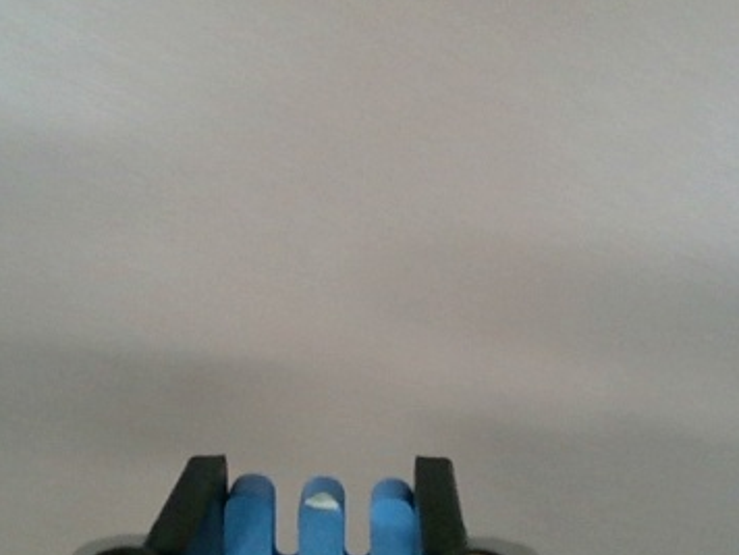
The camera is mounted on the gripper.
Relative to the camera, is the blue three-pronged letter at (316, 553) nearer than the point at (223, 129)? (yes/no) Yes.
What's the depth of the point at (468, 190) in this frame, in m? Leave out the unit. 0.248
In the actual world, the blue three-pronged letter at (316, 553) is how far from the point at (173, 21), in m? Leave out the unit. 0.167
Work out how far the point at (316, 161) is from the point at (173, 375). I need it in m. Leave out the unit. 0.082
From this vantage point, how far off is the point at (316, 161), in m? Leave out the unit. 0.248
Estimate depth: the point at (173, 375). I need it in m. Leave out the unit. 0.258
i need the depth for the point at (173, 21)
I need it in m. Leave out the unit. 0.242
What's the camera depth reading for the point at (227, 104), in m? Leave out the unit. 0.246
